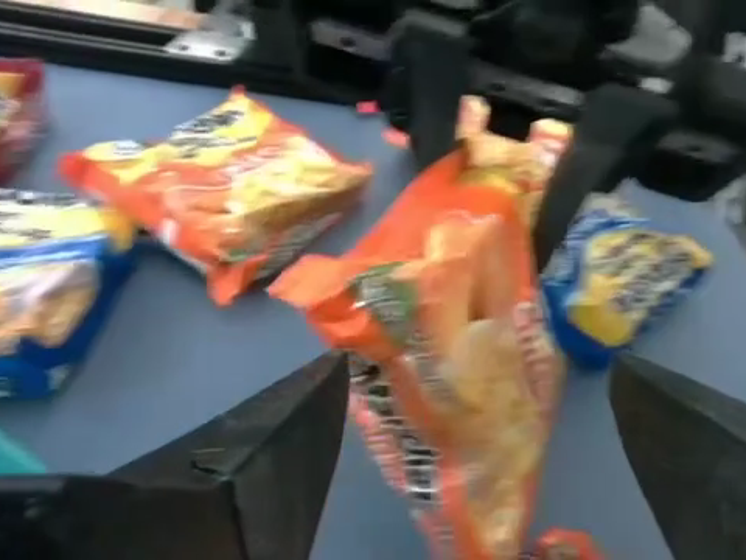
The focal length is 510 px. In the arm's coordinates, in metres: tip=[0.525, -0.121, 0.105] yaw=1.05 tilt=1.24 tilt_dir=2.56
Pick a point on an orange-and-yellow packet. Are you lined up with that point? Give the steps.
Orange-and-yellow packet: at (421, 302)
Where the gripper would land if lowered straight down: (477, 385)
Error right in the picture ≈ -0.015 m
Error up in the picture ≈ 0.004 m
Picture right, in the arm's axes = (cos(yaw), sin(yaw)) = (cos(1.05), sin(1.05)) = (0.498, 0.867)
Picture up, in the arm's axes = (-sin(yaw), cos(yaw)) = (-0.867, 0.498)
Move = error right × picture right + error up × picture up = -0.015 × (0.498, 0.867) + 0.004 × (-0.867, 0.498) = (-0.011, -0.011) m
New position = tip + move = (0.525, -0.121) + (-0.011, -0.011) = (0.514, -0.132) m
Distance to move = √((-0.011)² + (-0.011)²) = 0.016 m
Lined up (within 0.02 m)? 0.016 < 0.02, so yes
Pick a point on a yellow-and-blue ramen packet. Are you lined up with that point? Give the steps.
Yellow-and-blue ramen packet: at (31, 248)
Where the gripper would land if lowered straight down: (477, 385)
Error right in the picture ≈ -0.173 m
Error up in the picture ≈ 0.101 m
Picture right, in the arm's axes = (cos(yaw), sin(yaw)) = (cos(1.05), sin(1.05)) = (0.498, 0.867)
Picture up, in the arm's axes = (-sin(yaw), cos(yaw)) = (-0.867, 0.498)
Move = error right × picture right + error up × picture up = -0.173 × (0.498, 0.867) + 0.101 × (-0.867, 0.498) = (-0.174, -0.100) m
New position = tip + move = (0.525, -0.121) + (-0.174, -0.100) = (0.351, -0.221) m
Distance to move = √((-0.174)² + (-0.100)²) = 0.201 m
Lined up (within 0.02 m)? 0.201 ≥ 0.02, so no
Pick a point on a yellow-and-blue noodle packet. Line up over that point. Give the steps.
Yellow-and-blue noodle packet: at (622, 271)
Where the gripper would land if lowered straight down: (477, 385)
Error right in the picture ≈ 0.102 m
Error up in the picture ≈ 0.138 m
Picture right, in the arm's axes = (cos(yaw), sin(yaw)) = (cos(1.05), sin(1.05)) = (0.498, 0.867)
Picture up, in the arm's axes = (-sin(yaw), cos(yaw)) = (-0.867, 0.498)
Move = error right × picture right + error up × picture up = 0.102 × (0.498, 0.867) + 0.138 × (-0.867, 0.498) = (-0.069, 0.157) m
New position = tip + move = (0.525, -0.121) + (-0.069, 0.157) = (0.456, 0.036) m
Distance to move = √((-0.069)² + 0.157²) = 0.171 m
Lined up to begin with (within 0.02 m)? 0.171 ≥ 0.02, so no
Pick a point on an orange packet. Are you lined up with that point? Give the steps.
Orange packet: at (238, 189)
Where the gripper would land if lowered straight down: (477, 385)
Error right in the picture ≈ -0.102 m
Error up in the picture ≈ 0.158 m
Picture right, in the arm's axes = (cos(yaw), sin(yaw)) = (cos(1.05), sin(1.05)) = (0.498, 0.867)
Picture up, in the arm's axes = (-sin(yaw), cos(yaw)) = (-0.867, 0.498)
Move = error right × picture right + error up × picture up = -0.102 × (0.498, 0.867) + 0.158 × (-0.867, 0.498) = (-0.188, -0.010) m
New position = tip + move = (0.525, -0.121) + (-0.188, -0.010) = (0.337, -0.131) m
Distance to move = √((-0.188)² + (-0.010)²) = 0.188 m
Lined up (within 0.02 m)? 0.188 ≥ 0.02, so no
